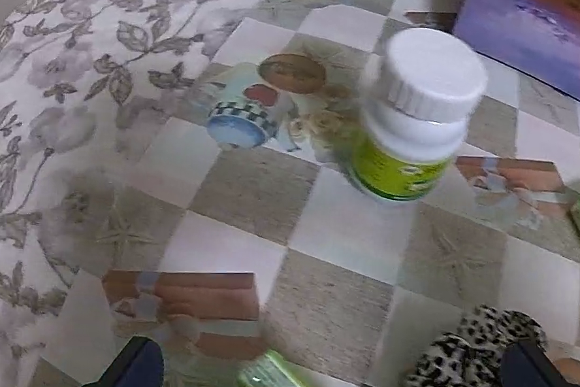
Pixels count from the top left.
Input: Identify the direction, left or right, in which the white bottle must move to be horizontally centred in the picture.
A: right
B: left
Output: B
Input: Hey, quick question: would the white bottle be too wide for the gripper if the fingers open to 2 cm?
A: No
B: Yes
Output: B
